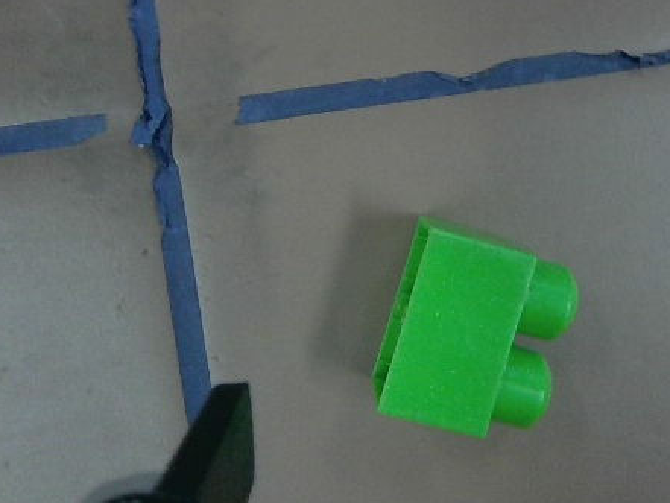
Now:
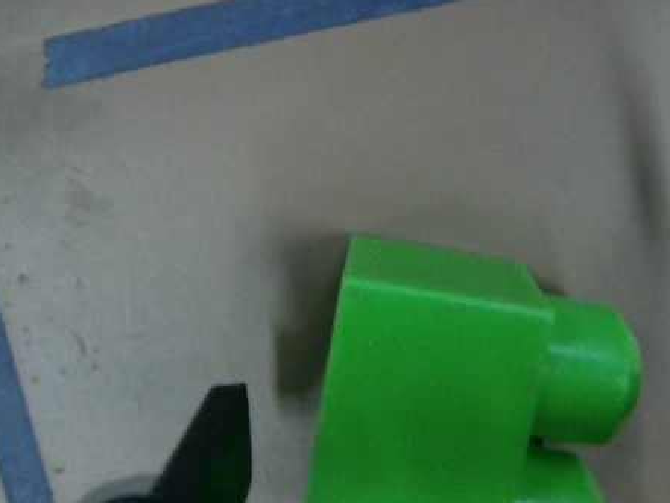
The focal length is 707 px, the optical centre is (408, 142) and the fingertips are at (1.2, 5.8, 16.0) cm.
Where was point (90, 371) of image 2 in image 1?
[243, 294]
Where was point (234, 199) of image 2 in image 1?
[340, 194]
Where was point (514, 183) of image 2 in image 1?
[501, 194]
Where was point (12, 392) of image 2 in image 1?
[193, 307]
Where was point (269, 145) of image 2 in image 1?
[364, 165]
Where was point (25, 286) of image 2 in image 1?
[209, 241]
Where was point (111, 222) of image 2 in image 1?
[266, 204]
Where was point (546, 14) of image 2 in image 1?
[523, 103]
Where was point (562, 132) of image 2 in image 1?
[530, 168]
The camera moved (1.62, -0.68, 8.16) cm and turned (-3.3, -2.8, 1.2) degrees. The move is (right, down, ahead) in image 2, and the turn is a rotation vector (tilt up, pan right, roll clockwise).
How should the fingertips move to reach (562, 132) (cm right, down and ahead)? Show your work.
Match in image 1: (530, 168)
Lens distortion: small
With the camera's turn undone = (530, 168) rotated by (3.3, 2.8, -1.2) degrees = (566, 124)
Shift in y = 124 - 132 = -8 px, too small to triangulate
Depth by eye ~ 15.1 cm
Right of the camera = (x - centre x) * depth / focal length = (562 - 408) * 15.1 / 707 = 3.3 cm
Down from the camera = (y - centre y) * depth / focal length = (132 - 142) * 15.1 / 707 = -0.2 cm
Offset = (right, down, depth) - fingertips = (3.3, -0.2, 15.1) - (1.2, 5.8, 16.0) = (2.1, -6.0, -0.9) cm
Would the fingertips close on that exact spot? no
